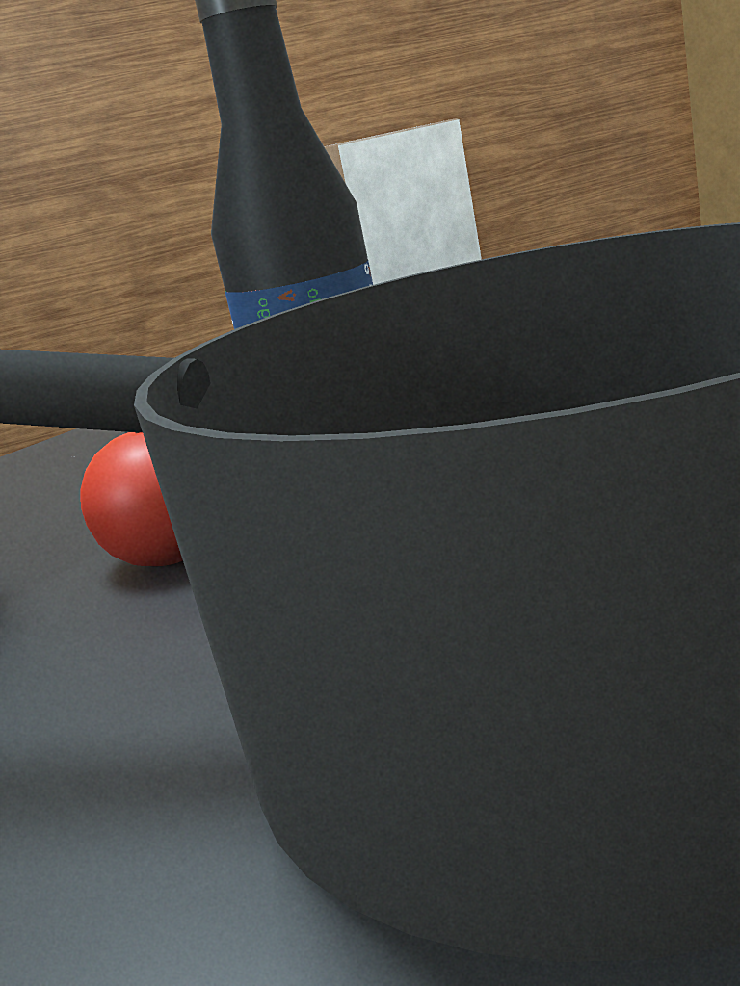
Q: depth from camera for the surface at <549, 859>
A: Roughly 0.196 metres.
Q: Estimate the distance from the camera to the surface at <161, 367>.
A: Roughly 0.276 metres from the viewpoint.
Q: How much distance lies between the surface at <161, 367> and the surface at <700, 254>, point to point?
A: Approximately 0.172 metres.
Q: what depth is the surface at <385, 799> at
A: 0.207 metres or so.
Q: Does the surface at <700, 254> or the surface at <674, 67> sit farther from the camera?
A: That's the surface at <674, 67>.
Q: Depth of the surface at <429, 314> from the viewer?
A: Somewhere near 0.349 metres.
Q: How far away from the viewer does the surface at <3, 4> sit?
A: Roughly 2.464 metres.
